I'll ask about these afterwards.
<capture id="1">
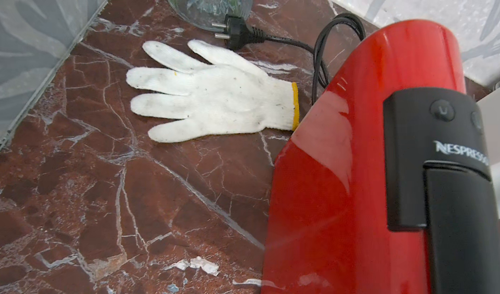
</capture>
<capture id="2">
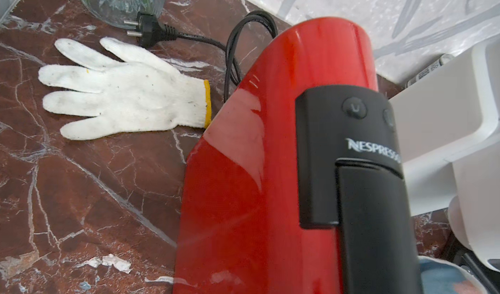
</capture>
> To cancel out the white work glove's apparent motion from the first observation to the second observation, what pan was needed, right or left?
Left.
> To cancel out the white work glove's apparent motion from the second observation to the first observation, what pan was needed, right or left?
Right.
